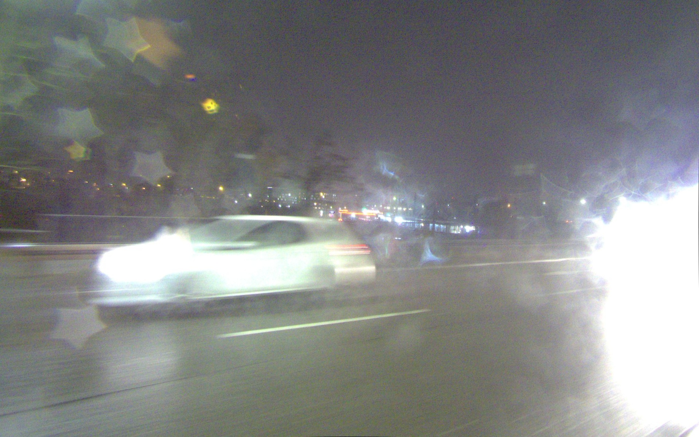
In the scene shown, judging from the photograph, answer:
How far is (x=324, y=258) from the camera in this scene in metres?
6.32

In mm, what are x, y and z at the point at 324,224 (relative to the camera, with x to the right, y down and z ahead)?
(-576, 65, 7532)

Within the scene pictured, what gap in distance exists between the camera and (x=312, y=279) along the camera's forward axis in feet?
20.3

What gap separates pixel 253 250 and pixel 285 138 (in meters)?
10.7

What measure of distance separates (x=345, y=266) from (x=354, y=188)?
12395mm

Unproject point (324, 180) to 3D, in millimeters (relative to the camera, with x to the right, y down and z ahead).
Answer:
(-1476, -2048, 18795)

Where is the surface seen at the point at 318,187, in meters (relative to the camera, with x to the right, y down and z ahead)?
(-1.59, -1.52, 16.98)

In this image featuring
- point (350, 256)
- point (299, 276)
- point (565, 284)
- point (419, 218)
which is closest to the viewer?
point (299, 276)

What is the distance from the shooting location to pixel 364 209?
31527mm

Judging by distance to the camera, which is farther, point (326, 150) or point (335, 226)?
point (326, 150)

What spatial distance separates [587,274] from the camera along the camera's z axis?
10.0 metres

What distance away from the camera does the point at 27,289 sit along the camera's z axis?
21.0 ft

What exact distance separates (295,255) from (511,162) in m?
11.5

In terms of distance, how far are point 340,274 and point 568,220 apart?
1922 cm

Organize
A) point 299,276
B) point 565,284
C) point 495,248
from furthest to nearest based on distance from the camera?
point 495,248 > point 565,284 > point 299,276

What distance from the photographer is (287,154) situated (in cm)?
1635

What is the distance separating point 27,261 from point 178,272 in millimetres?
4045

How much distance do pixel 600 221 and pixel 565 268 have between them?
51.1 feet

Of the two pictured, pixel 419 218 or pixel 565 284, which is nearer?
pixel 565 284

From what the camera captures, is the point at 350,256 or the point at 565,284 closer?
the point at 350,256

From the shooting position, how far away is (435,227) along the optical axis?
613 inches

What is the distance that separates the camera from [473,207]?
32056 millimetres

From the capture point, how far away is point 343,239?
6.55 metres
